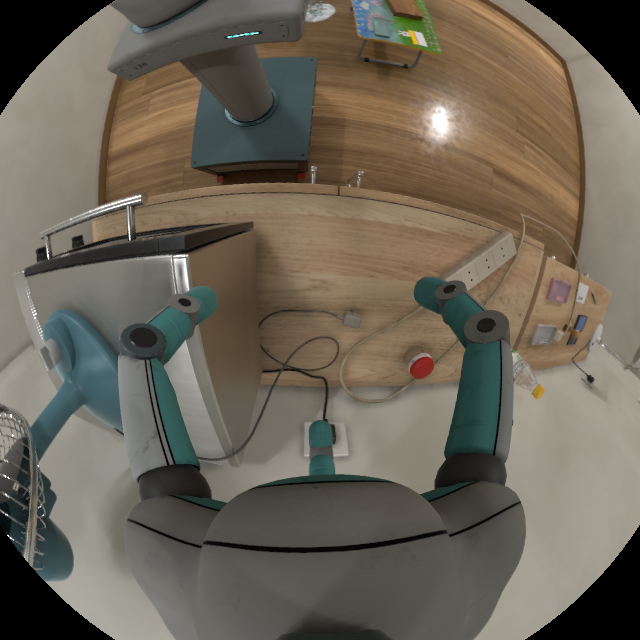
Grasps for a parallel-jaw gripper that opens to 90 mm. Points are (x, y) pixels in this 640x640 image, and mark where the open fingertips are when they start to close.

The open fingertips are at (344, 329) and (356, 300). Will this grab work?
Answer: Yes

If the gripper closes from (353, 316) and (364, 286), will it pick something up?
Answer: No

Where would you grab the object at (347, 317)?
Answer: [[343, 327], [354, 301]]

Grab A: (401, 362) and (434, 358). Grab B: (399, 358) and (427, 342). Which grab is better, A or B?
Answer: A

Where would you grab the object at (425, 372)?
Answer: [[403, 371], [432, 351]]

